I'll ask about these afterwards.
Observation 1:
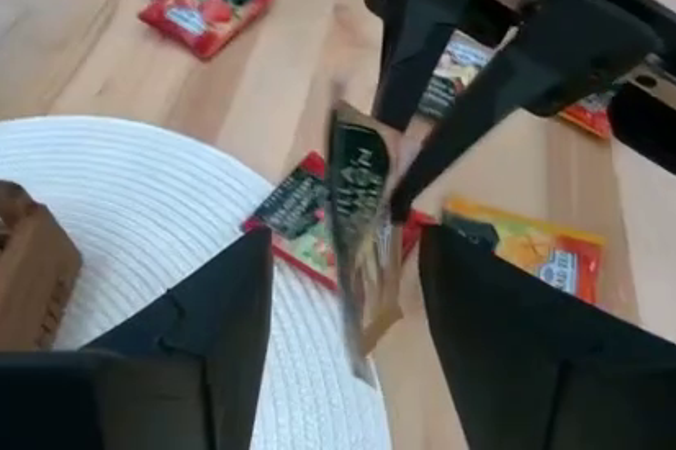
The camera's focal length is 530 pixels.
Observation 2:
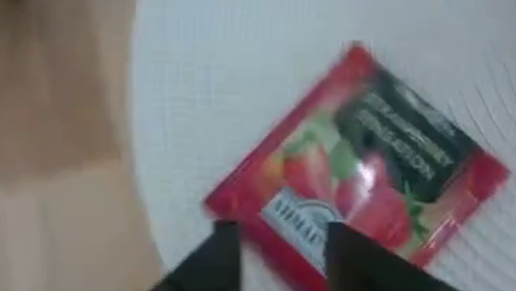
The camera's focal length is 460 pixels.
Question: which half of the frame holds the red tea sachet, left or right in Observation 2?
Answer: Right.

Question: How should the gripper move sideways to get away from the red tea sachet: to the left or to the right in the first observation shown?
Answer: Right.

